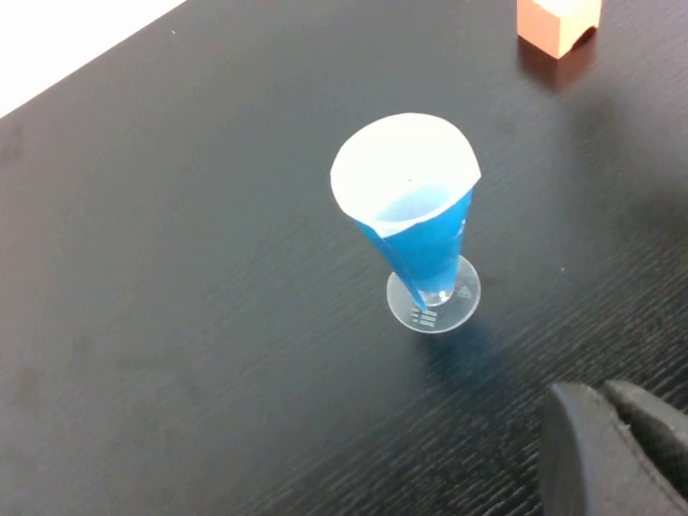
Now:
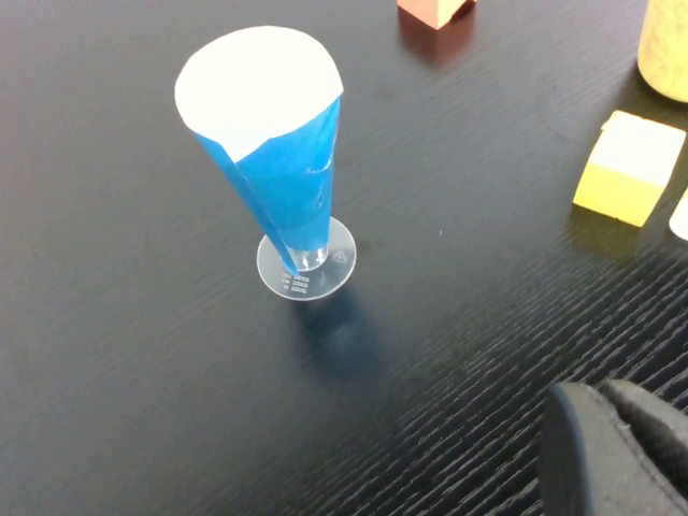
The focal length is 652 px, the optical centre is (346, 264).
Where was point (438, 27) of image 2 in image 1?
[558, 57]
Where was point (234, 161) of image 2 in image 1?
[381, 237]
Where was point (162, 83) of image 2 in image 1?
[295, 120]
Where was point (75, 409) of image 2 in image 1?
[238, 425]
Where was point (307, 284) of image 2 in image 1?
[435, 318]
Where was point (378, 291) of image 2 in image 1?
[502, 326]
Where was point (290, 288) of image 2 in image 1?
[419, 322]
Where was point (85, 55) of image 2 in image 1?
[225, 94]
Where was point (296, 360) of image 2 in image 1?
[426, 389]
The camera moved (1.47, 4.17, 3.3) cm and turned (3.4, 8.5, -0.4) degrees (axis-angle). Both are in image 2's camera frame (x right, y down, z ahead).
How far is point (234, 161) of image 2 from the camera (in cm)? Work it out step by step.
Match in image 1: (381, 237)
Lens distortion: small
Without the rotation = (381, 237) rotated by (-3.4, -8.5, 0.4) degrees = (284, 276)
Shift in y = 276 − 161 = 115 px
Pixels from centre = 276 − 264 = 12 px
Depth = (focal length × move down − pixels from centre × move ahead) ÷ shift = (652 × 4.17 − 12 × 3.3) ÷ 115 = (2718.84 − 39.6) ÷ 115 = 2679.24 ÷ 115 = 23.3 cm
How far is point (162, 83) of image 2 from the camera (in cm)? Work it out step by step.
Match in image 1: (295, 120)
Lens distortion: small
Without the rotation = (295, 120) rotated by (-3.4, -8.5, 0.4) degrees = (198, 157)
Shift in y = 157 − 83 = 74 px
Pixels from centre = 157 − 264 = -107 px
Depth = (focal length × move down − pixels from centre × move ahead) ÷ shift = (652 × 4.17 − (-107) × 3.3) ÷ 74 = (2718.84 − (-353.1)) ÷ 74 = 3071.94 ÷ 74 = 41.5 cm
